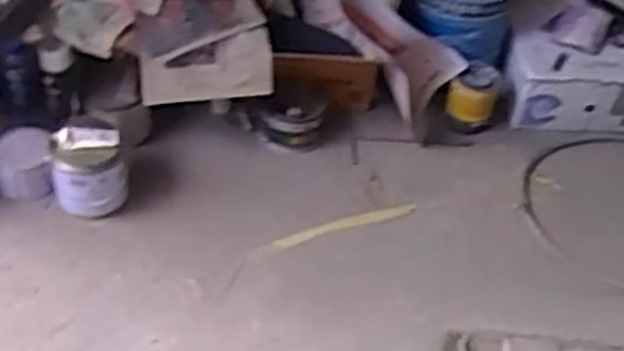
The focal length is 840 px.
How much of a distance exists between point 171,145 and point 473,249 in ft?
2.350

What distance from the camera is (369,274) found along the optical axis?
175.5 centimetres

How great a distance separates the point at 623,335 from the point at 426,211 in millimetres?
483

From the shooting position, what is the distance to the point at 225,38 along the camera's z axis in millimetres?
1739

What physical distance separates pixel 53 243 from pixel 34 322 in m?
0.184

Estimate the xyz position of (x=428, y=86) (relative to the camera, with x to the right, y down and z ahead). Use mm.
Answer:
(287, -221, 2069)

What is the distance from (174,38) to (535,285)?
0.932 m

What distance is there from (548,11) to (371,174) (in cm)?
65.1

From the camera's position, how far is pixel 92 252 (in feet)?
5.555

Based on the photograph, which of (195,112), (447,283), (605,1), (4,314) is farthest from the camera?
(605,1)

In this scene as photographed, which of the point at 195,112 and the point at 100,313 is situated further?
the point at 195,112

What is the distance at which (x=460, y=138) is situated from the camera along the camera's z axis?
6.916 feet

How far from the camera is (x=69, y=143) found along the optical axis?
5.597 ft

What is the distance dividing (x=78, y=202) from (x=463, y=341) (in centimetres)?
84.7

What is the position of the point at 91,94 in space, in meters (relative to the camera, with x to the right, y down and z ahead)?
(-0.479, -0.175, 1.792)

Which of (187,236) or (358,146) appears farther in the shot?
(358,146)

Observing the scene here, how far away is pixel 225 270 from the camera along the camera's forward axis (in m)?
1.721

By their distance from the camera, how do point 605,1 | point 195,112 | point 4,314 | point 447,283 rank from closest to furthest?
point 4,314
point 447,283
point 195,112
point 605,1

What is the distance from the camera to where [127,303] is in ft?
5.344

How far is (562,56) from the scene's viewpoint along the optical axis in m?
2.114

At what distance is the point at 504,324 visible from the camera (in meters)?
1.746

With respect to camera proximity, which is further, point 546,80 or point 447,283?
point 546,80

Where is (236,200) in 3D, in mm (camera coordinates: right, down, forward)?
(-170, 57, 1880)
